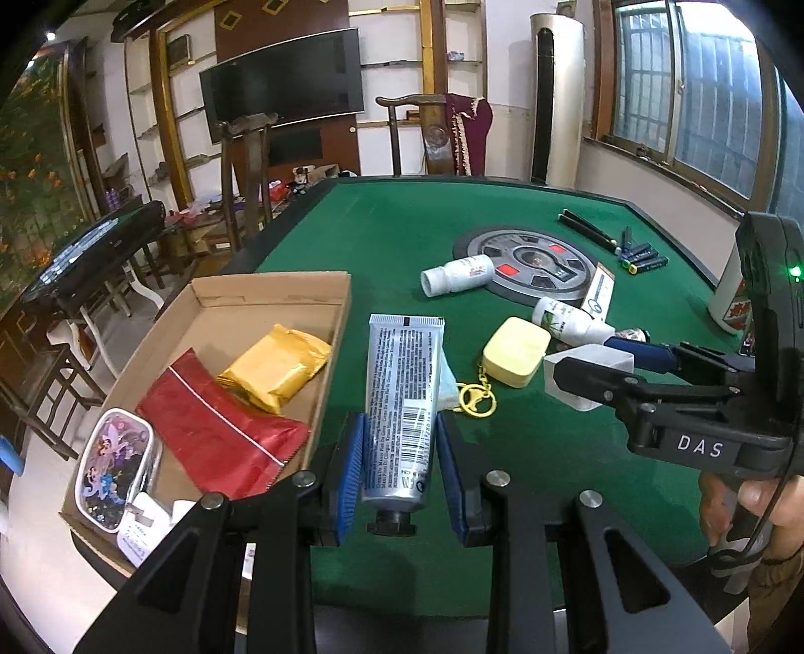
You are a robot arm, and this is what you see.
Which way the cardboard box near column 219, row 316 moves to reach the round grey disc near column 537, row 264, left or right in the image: right.
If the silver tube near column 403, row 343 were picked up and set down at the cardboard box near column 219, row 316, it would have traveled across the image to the left.
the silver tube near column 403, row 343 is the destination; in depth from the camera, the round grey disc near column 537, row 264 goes closer
